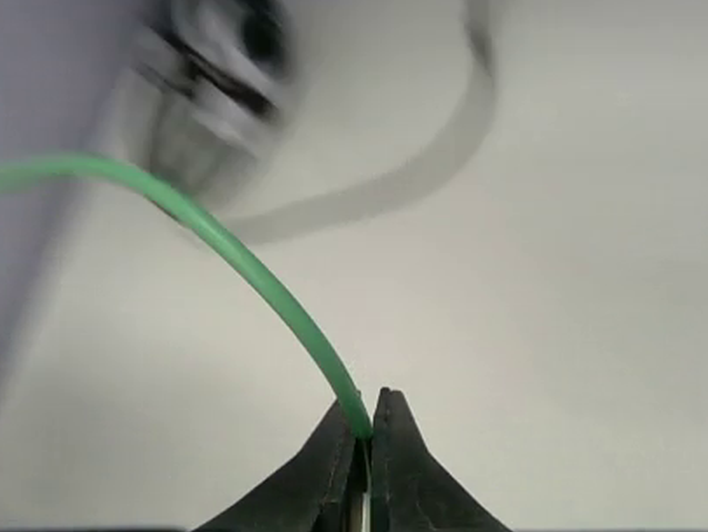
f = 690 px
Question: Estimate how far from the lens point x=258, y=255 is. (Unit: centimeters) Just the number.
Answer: 56.9

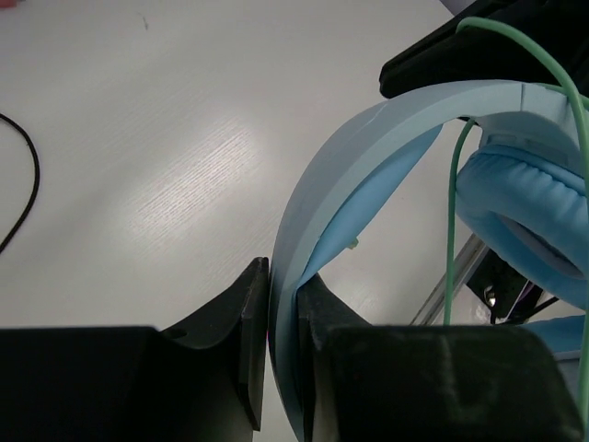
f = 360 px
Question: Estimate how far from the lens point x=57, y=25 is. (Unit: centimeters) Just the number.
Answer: 41.4

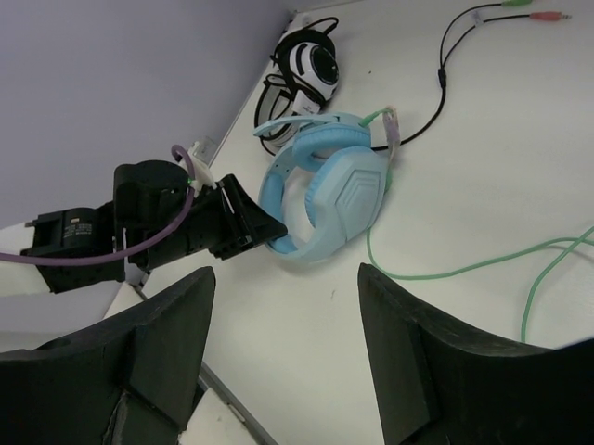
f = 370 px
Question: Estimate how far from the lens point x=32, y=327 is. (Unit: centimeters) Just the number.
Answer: 72.3

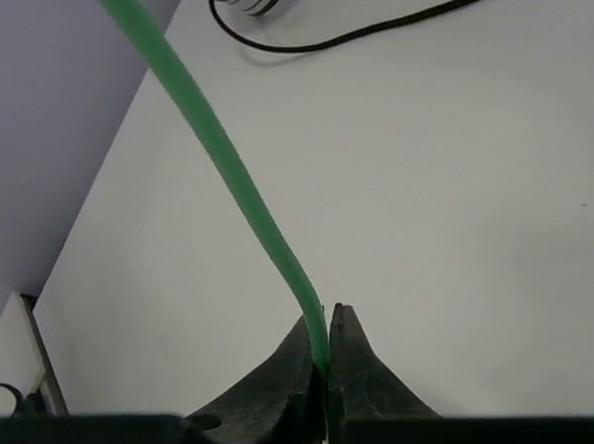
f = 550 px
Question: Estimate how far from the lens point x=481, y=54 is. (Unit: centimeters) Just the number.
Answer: 26.3

